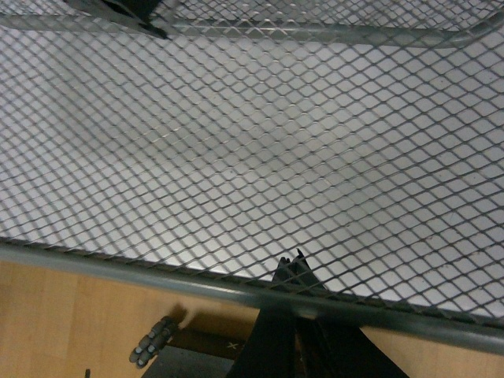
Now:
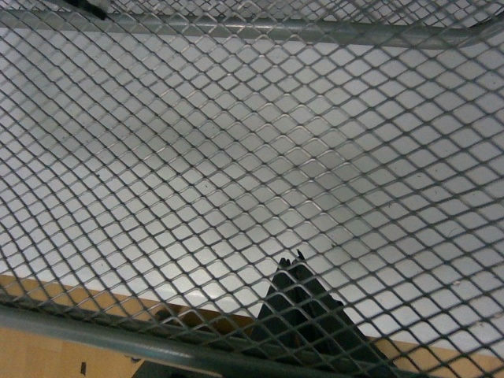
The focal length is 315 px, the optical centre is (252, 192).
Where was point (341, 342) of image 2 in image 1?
on the gripper
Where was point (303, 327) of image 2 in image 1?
on the gripper
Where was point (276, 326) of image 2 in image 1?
on the gripper
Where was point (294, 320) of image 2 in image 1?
on the gripper
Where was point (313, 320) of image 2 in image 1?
on the gripper
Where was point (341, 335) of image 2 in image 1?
on the gripper
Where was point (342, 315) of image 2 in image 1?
on the gripper
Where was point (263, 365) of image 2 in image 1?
on the gripper
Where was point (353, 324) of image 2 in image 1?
on the gripper
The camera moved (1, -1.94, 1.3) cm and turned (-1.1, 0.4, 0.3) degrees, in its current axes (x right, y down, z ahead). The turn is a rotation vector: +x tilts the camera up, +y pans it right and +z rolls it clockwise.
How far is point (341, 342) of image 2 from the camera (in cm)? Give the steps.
In image 1: it moves with the camera, so can't triangulate
Depth ≈ 6.6 cm
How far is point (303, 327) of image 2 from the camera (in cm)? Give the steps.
In image 1: it moves with the camera, so can't triangulate
Depth ≈ 7.6 cm
